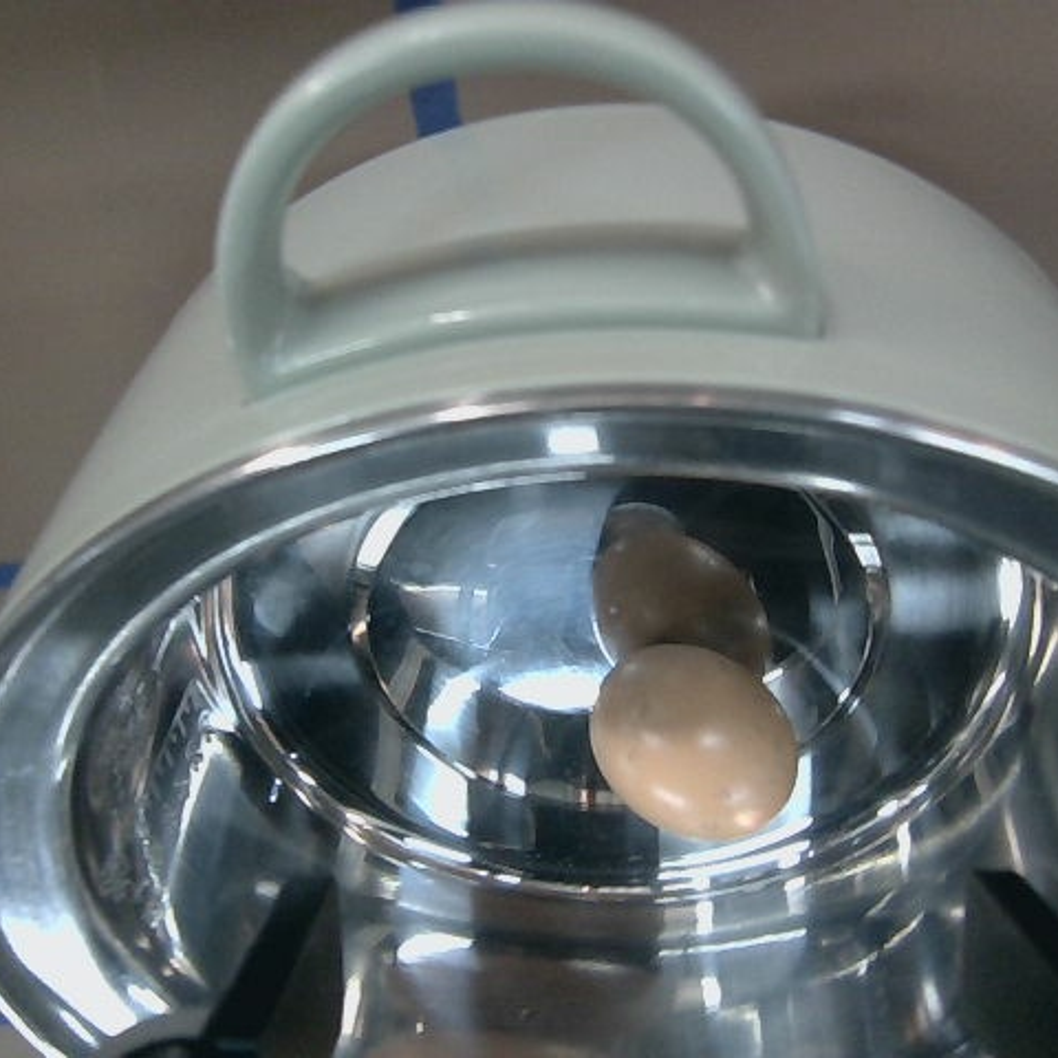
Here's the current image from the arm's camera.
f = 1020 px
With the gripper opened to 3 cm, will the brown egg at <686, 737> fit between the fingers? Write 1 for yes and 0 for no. 0
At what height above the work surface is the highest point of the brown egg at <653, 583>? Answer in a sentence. It reaches 6 cm.
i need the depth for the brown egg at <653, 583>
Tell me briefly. 26 cm.
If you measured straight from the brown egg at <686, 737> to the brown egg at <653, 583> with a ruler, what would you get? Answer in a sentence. I'd say 4 cm.
